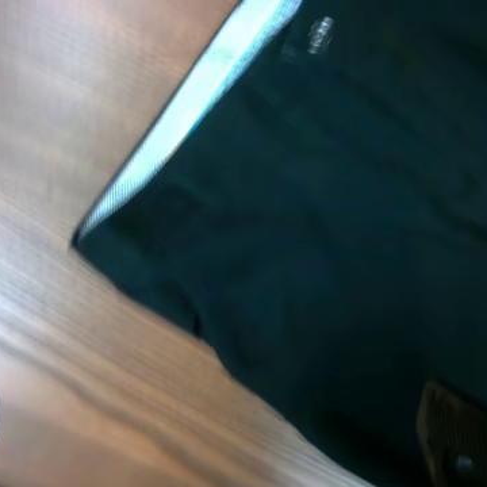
Is the black fabric at pixel column 379, row 232 still farther away than 30 centimetres along the line the tool tip is pointing? Yes or no?
no
Is the black fabric at pixel column 379, row 232 leftward or rightward of the gripper?
right
